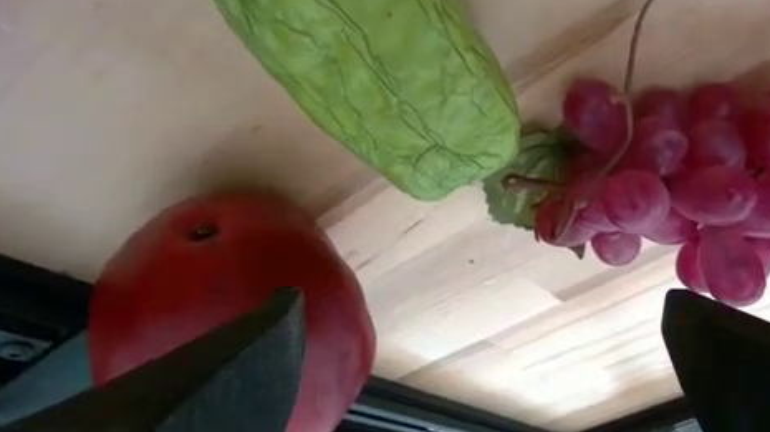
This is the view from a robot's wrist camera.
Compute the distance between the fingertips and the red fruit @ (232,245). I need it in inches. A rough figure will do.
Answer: 3 inches
